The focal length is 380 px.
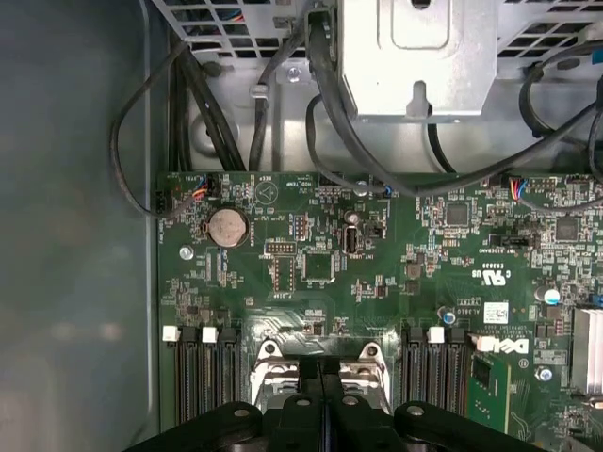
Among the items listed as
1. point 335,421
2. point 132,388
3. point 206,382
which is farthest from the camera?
point 206,382

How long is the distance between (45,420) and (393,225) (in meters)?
0.169

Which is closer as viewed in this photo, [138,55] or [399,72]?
[399,72]

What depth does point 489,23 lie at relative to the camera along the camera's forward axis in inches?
4.55

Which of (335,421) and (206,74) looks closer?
(335,421)

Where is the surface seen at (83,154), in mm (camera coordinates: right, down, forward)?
(-83, -29, 142)

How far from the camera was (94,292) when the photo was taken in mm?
151

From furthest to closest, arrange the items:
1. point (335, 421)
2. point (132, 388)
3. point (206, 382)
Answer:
point (206, 382) > point (132, 388) > point (335, 421)

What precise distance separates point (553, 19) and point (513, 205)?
0.285ft

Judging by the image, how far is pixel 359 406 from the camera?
0.358 feet

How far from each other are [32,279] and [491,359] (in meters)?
0.192

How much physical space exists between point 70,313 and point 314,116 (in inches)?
6.07

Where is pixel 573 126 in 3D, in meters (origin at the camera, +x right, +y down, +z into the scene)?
(0.130, -0.049, 0.175)

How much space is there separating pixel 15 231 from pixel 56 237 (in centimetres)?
1.8

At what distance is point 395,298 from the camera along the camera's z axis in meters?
0.202

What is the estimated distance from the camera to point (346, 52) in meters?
0.117

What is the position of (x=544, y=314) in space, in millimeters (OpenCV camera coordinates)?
(131, 45, 198)

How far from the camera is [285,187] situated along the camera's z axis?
202mm

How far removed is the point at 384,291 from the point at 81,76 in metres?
0.169

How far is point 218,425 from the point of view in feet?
0.321

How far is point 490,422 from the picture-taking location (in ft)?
0.582

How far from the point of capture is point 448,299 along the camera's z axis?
201 millimetres
